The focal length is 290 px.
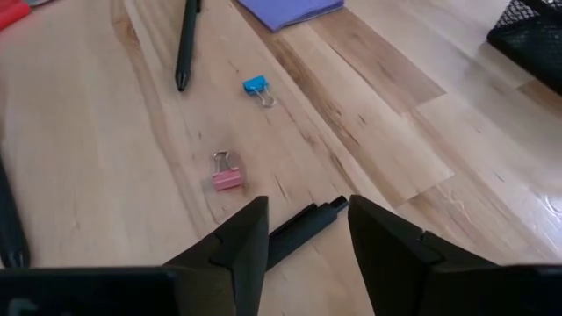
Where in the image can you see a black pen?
(303, 227)

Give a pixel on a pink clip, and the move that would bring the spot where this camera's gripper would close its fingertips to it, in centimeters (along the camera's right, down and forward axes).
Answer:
(226, 178), offset (-4.3, -0.8, 4.3)

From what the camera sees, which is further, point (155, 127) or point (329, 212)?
point (155, 127)

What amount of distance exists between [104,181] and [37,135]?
0.207 ft

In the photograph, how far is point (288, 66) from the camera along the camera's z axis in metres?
0.209

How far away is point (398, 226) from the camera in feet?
0.252

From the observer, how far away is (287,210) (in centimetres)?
14.5

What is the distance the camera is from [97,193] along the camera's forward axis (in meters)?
0.151

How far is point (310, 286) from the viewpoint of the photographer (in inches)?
4.91

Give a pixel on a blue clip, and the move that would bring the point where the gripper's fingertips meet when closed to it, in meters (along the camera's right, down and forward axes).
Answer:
(256, 84), offset (-0.031, -0.068, 0.081)

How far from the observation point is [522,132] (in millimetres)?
172

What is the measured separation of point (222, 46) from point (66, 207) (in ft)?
0.496

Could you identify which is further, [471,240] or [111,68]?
[111,68]

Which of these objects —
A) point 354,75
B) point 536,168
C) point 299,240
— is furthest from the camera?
point 354,75

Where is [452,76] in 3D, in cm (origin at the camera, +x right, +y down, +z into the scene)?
(11.8, -5.8, 20.1)

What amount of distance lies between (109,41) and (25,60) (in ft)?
0.200

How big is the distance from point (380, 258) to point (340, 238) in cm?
5.9

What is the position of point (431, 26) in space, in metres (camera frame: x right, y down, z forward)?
(0.121, -0.111, 0.236)

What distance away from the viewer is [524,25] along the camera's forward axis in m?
0.216

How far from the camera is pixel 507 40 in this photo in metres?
0.212
